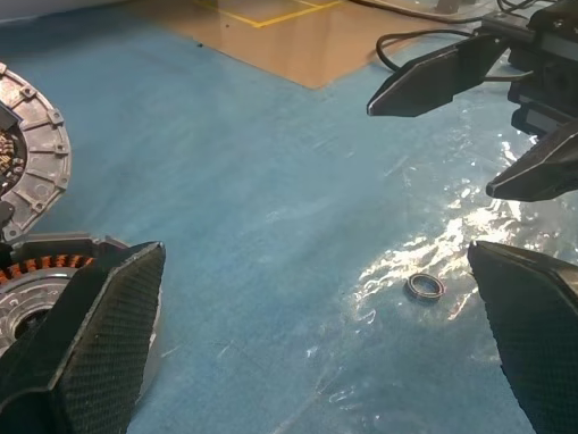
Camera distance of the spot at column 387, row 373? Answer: Depth: 19.8 centimetres.
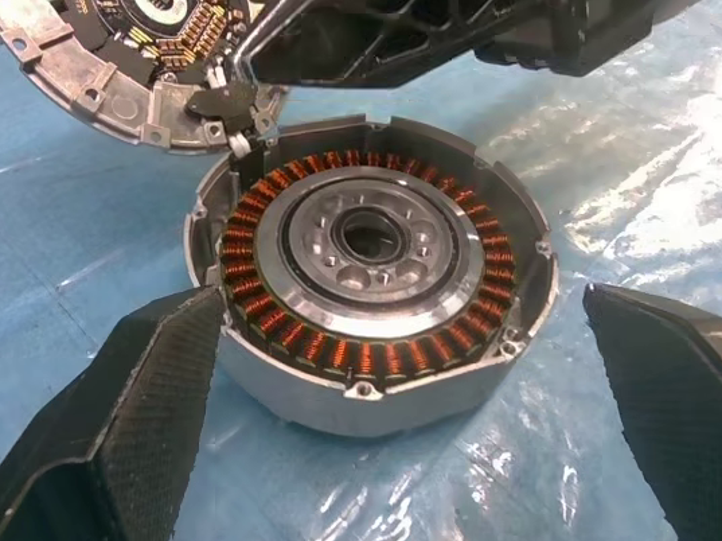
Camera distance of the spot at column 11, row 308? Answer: Depth: 14.3 centimetres.
